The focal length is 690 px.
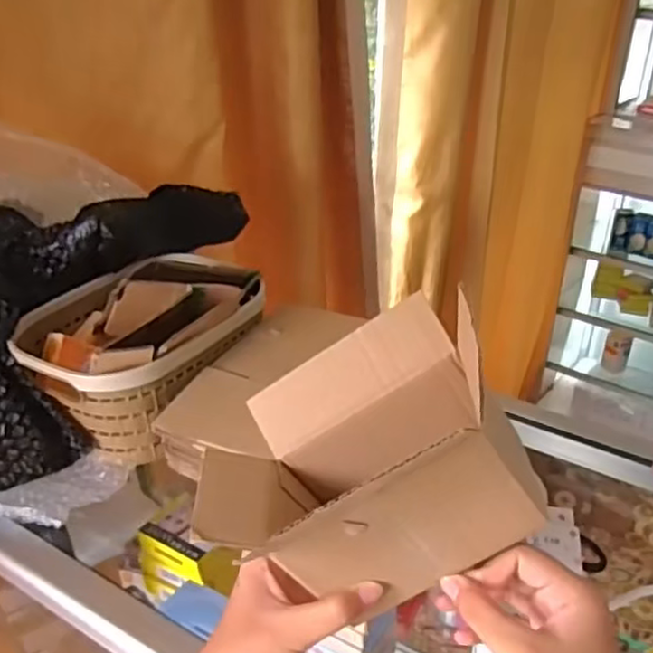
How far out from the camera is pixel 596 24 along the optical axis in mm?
1528

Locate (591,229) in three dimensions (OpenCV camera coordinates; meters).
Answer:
(0.816, -0.289, 2.093)

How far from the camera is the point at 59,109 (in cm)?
82.9

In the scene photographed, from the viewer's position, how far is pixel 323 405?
41.7 centimetres

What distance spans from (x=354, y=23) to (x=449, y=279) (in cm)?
56.1

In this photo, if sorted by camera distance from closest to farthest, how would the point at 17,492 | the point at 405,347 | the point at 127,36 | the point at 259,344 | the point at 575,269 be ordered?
the point at 405,347, the point at 17,492, the point at 259,344, the point at 127,36, the point at 575,269

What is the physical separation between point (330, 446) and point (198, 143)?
586 mm

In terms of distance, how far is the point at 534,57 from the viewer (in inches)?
54.71

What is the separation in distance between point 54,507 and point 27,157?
37.9cm

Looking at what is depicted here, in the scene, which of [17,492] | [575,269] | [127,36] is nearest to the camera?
[17,492]

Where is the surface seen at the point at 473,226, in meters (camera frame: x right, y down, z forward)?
(0.287, -0.186, 1.335)

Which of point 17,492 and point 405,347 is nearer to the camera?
point 405,347

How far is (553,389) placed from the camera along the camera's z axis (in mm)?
2148

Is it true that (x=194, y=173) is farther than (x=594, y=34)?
No

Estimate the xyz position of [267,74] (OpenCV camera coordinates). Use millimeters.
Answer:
(-71, -312, 913)

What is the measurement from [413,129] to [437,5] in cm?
18.8

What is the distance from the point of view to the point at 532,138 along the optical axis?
1.452 metres

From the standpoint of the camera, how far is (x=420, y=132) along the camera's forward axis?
1.200 m

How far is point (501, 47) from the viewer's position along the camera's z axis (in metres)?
1.191

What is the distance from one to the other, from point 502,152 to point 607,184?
1.703 ft

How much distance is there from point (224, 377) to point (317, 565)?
0.821ft

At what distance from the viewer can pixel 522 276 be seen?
5.302ft

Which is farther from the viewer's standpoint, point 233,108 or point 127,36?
point 233,108
